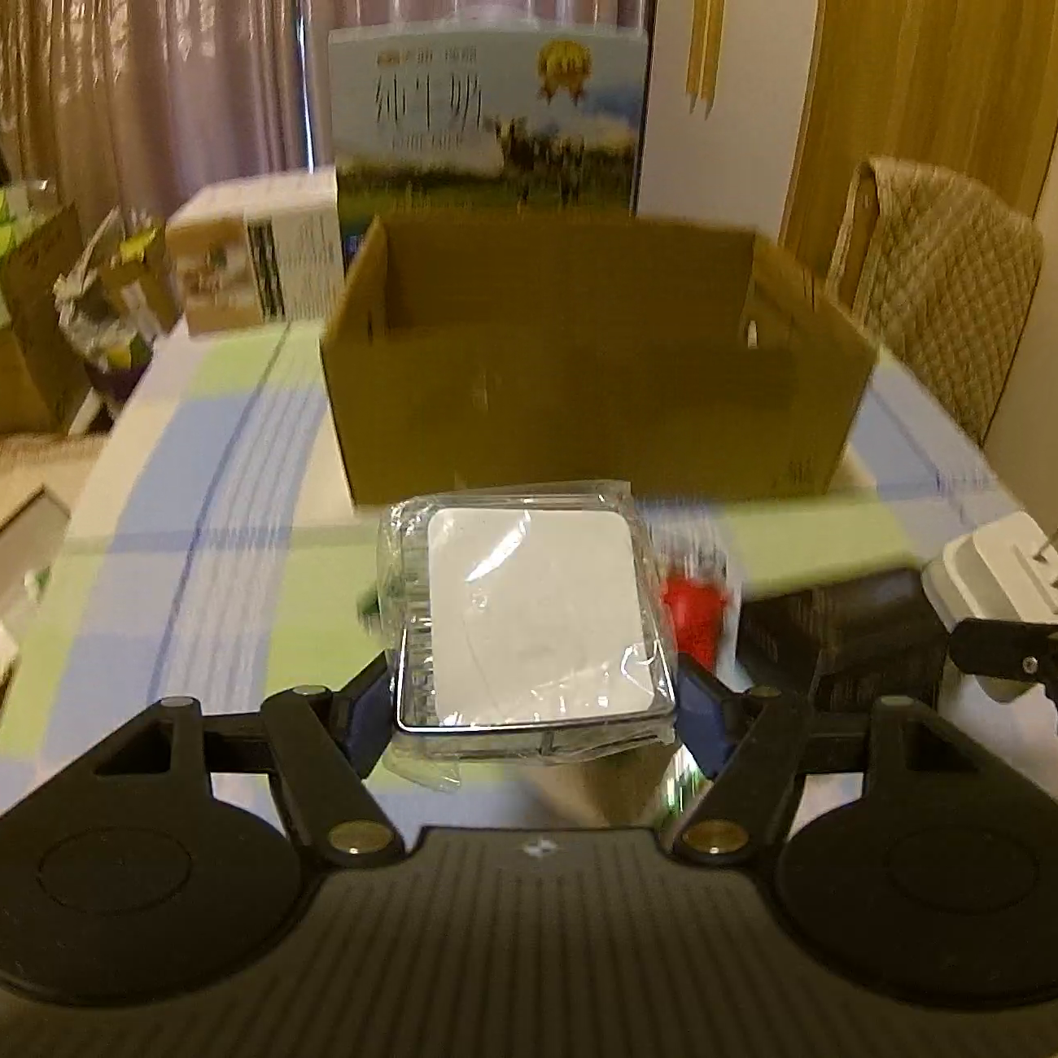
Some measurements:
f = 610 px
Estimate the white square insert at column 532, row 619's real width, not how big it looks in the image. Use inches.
1.9 inches
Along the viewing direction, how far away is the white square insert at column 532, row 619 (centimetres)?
13.8 centimetres
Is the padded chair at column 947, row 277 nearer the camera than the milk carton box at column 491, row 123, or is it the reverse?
the milk carton box
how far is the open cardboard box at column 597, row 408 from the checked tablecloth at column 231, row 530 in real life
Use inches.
9.9 inches
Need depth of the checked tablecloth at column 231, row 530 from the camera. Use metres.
0.369 metres
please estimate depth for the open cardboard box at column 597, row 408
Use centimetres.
33.7 centimetres
